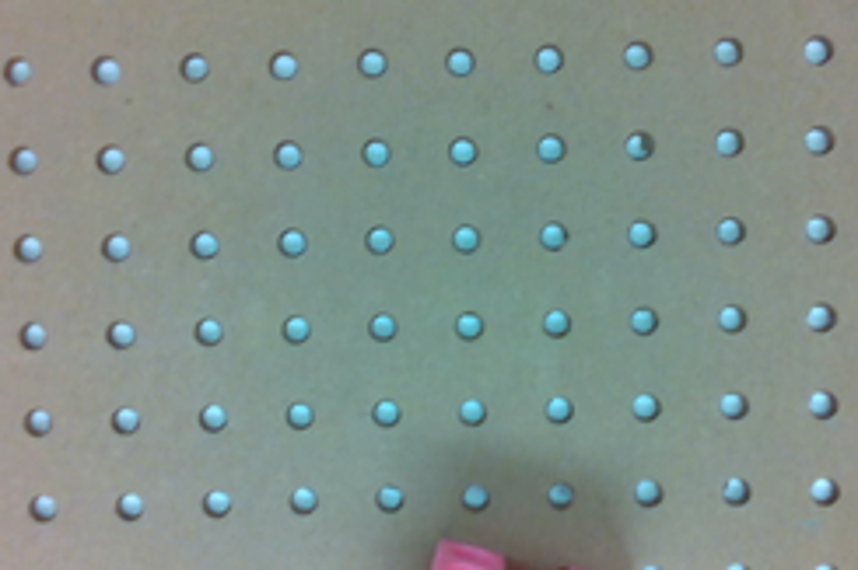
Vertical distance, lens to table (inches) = 11.9
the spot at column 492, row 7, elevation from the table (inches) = 0.0
